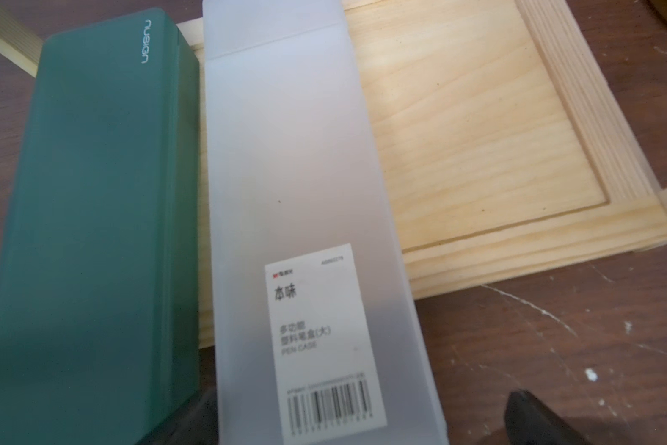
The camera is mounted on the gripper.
If you want to line up with the labelled frosted case @ column 328, row 393, is it a left or a right move? Left, no doubt.
Which way should I jog the tool to line it up with the teal case @ column 89, row 358, left or right? I'm going with left.
How much approach distance remains between the fingertips and the teal case @ column 89, row 358? About 1.1 centimeters, forward only.
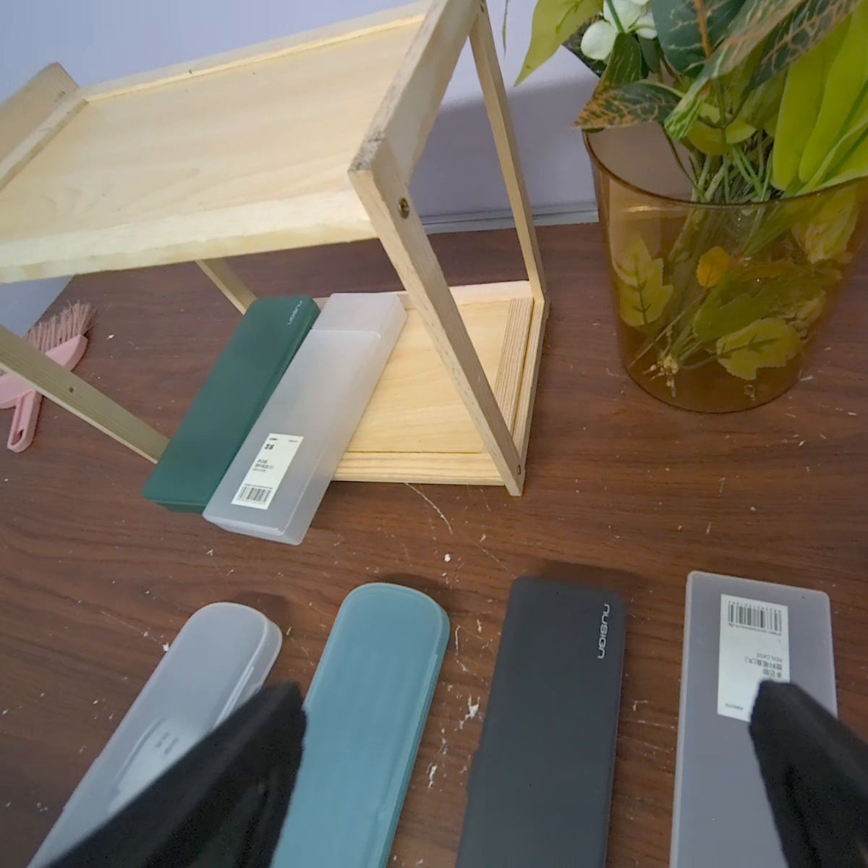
If you want to line up with the teal case @ column 367, row 703, is it a left or a right move? Left, no doubt.
Which way should I jog the tool to line it up with the frosted grey case @ column 725, row 824, left or right? I'm going with right.
How much approach distance remains between the fingertips and the teal case @ column 367, row 703? About 13.1 centimeters, forward only.
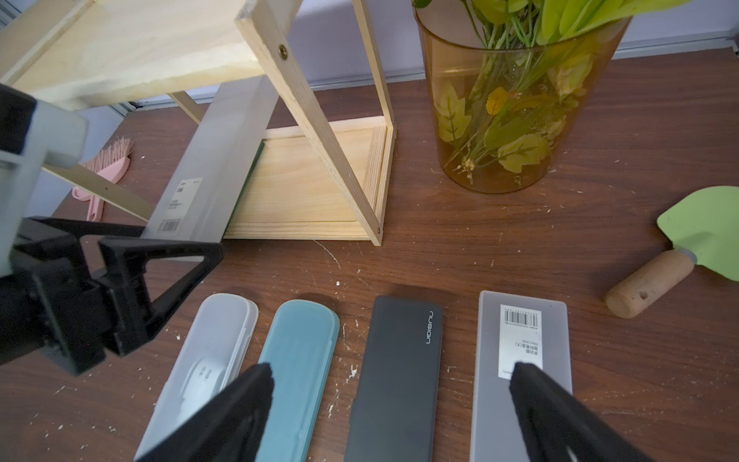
If you want to line up with the teal case @ column 304, row 331, is it a left or a right move? Left, no doubt.
Which way should I jog the tool to line it up with the frosted grey case @ column 496, row 443, left or right? I'm going with right.
How much approach distance remains between the fingertips and the wooden handle @ column 655, row 278? About 11.4 centimeters, forward only.
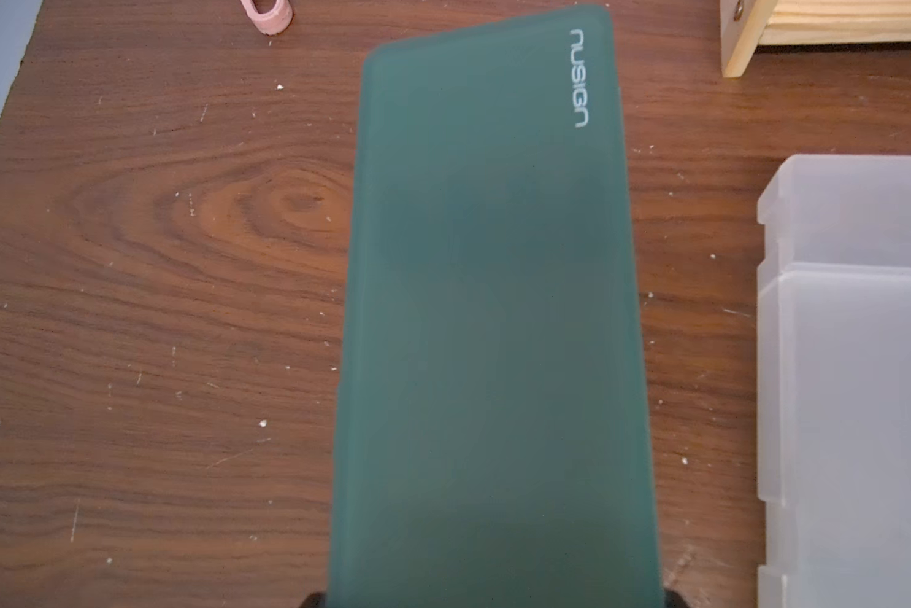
If you want to line up with the labelled frosted case @ column 900, row 470, is it a left or a right move? Right, no doubt.
How much approach distance remains between the fingertips and the teal case @ column 540, row 355? About 1.8 centimeters, forward only.
